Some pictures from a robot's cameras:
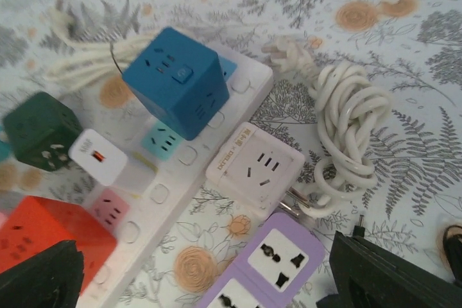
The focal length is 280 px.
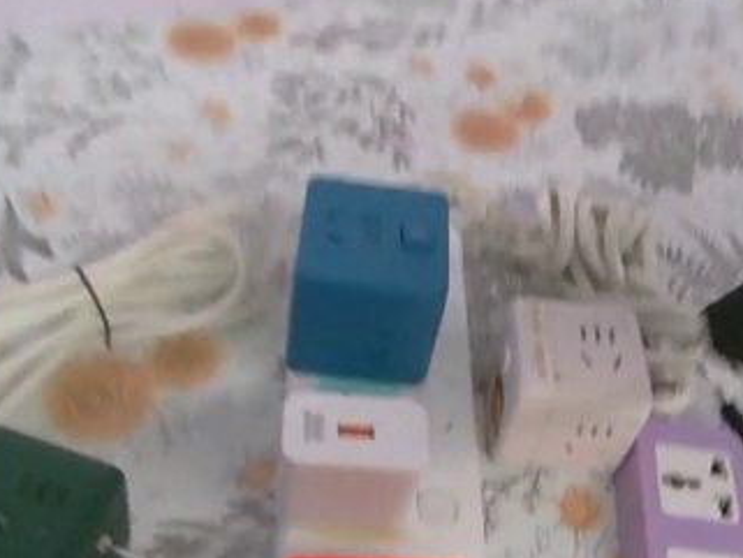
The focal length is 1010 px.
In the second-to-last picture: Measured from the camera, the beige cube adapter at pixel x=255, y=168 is 8.1 inches away.
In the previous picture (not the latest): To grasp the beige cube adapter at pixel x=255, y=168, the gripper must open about 2.3 inches.
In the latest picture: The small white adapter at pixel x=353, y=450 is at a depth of 13.4 inches.
